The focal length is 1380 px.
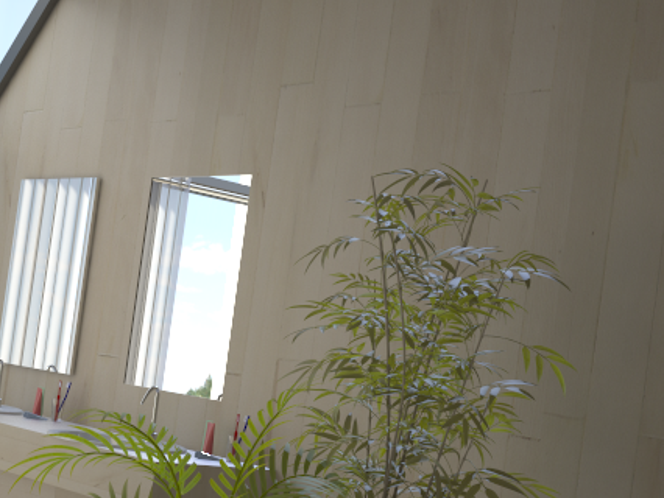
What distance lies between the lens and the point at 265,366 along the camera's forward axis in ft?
16.4

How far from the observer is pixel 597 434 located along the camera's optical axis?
3.92 meters

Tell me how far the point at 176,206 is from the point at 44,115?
1221mm

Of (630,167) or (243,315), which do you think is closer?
(630,167)

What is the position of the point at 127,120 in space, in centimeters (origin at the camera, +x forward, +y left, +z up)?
(591, 88, 55)

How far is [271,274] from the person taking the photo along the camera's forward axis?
16.6 feet

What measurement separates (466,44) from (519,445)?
4.31 ft

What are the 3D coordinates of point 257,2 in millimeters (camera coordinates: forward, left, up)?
(5365, 289, 953)

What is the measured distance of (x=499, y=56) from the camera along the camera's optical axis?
4417 mm

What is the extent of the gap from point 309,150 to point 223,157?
0.50 meters

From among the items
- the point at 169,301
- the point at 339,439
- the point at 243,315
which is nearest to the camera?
the point at 339,439

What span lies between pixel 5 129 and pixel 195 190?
1640 millimetres

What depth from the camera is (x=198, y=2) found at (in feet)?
18.6

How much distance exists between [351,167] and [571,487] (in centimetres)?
144

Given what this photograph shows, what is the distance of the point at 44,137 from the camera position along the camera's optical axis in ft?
21.0

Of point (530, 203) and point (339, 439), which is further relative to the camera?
point (530, 203)

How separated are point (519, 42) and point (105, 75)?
7.70 ft

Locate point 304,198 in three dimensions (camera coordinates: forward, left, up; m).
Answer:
(4.99, 0.10, 0.18)

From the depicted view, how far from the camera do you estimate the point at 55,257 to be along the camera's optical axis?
6.13 m

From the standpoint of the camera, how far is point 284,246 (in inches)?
198

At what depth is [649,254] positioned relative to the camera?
12.8 feet

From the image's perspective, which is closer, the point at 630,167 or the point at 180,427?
the point at 630,167

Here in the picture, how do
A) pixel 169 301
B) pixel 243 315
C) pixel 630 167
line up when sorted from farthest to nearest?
pixel 169 301 → pixel 243 315 → pixel 630 167
